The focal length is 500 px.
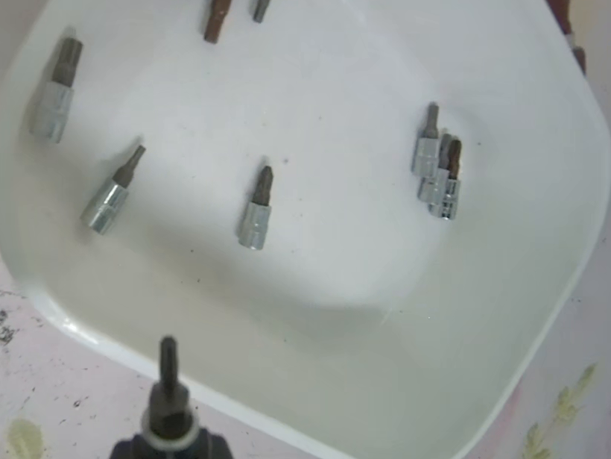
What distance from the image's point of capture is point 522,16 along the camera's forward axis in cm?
19.7

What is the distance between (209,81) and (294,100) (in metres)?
0.043

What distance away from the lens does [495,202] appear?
0.291 meters

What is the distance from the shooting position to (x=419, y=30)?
22.5 centimetres

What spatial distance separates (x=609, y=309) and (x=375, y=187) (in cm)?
29.0

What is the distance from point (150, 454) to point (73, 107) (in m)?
0.117

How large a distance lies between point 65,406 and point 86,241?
71mm

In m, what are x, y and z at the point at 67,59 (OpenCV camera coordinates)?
(-0.077, -0.052, 0.148)

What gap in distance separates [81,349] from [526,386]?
34.0 centimetres

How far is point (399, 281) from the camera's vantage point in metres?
0.297

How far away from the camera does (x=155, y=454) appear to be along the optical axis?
8.7 centimetres

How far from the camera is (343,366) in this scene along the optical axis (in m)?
0.281

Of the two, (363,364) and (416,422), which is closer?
(416,422)

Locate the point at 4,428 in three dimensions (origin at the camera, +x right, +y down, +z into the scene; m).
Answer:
(-0.118, 0.074, 0.181)

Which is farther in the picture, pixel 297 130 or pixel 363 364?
pixel 363 364

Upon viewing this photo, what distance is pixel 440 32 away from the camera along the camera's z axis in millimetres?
222

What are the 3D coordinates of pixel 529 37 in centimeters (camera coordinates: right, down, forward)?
(7.7, -6.6, 20.5)

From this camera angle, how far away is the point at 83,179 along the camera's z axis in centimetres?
16.8

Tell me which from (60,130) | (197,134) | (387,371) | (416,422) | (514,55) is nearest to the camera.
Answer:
(60,130)

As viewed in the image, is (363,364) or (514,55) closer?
(514,55)

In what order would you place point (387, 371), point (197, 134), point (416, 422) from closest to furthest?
point (197, 134) < point (416, 422) < point (387, 371)

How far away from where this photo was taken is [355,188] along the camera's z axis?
0.841ft

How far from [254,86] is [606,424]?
1.546 feet
